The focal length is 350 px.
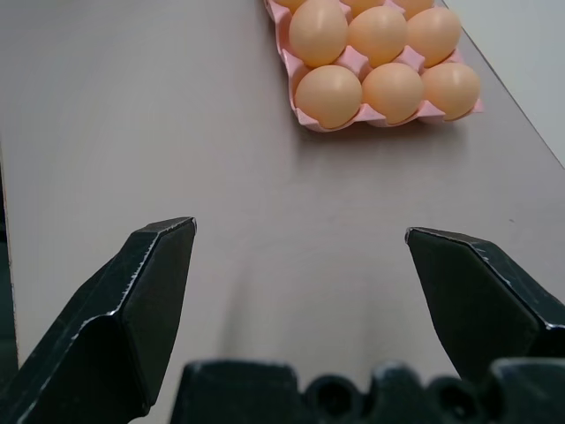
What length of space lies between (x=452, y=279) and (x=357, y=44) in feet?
0.696

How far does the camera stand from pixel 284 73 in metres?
0.274

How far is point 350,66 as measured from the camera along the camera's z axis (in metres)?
0.238

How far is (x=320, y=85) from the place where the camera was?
0.218 m

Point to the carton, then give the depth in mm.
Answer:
[354, 65], 238 mm

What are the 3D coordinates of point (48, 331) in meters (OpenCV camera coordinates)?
(-0.036, 0.019, 0.054)

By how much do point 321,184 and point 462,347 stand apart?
0.159 meters

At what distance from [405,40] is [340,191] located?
0.122 meters

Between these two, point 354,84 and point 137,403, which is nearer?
point 137,403

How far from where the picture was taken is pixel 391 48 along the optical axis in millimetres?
240

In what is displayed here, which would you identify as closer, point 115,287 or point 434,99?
point 115,287

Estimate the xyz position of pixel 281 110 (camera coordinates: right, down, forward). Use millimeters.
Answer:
(2, -73, 255)

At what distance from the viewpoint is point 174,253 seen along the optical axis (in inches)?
3.13

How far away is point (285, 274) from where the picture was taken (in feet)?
0.649

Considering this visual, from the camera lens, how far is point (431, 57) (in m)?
0.256

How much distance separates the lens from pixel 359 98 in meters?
0.217

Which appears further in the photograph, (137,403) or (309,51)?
(309,51)
